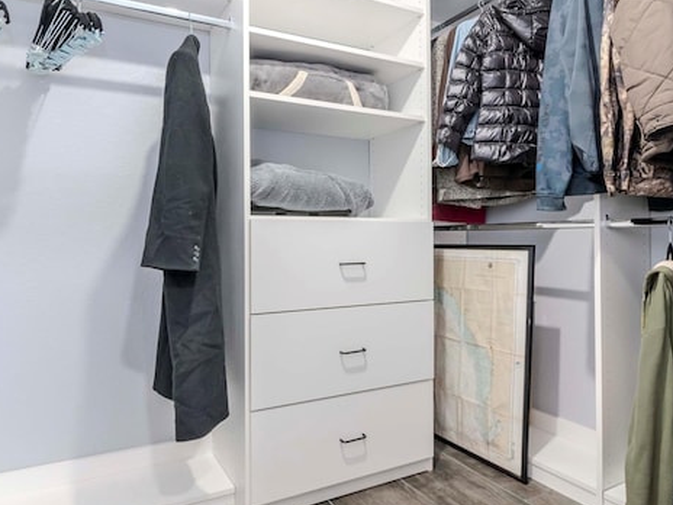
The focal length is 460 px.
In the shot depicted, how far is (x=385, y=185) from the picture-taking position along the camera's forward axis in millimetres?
1926

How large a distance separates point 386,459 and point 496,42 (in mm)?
1438

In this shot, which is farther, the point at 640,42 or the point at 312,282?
the point at 312,282

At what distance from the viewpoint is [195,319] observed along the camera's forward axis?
1258 mm

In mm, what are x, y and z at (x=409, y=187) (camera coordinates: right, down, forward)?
(273, -246, 1791)

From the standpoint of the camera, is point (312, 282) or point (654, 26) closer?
point (654, 26)

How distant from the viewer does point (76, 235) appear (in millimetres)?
1479

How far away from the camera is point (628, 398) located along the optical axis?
154cm

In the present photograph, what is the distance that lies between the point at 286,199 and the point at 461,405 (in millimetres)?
1069

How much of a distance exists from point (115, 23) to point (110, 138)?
391mm

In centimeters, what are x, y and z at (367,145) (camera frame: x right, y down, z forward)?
(13, -46, 202)

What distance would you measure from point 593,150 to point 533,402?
1160 millimetres

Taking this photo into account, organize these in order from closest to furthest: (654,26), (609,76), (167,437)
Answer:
(654,26), (609,76), (167,437)

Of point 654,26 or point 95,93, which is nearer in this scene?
point 654,26

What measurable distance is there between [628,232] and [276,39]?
127cm

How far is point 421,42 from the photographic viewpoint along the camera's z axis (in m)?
1.73

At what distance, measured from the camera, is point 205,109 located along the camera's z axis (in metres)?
1.31

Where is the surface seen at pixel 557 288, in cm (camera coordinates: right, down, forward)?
(89, 14, 196)

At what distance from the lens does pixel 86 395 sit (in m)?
1.50

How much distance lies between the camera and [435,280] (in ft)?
6.48

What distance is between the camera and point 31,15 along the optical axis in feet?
4.61

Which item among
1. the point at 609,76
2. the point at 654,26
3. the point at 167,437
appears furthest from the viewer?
the point at 167,437

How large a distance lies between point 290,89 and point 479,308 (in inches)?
41.3
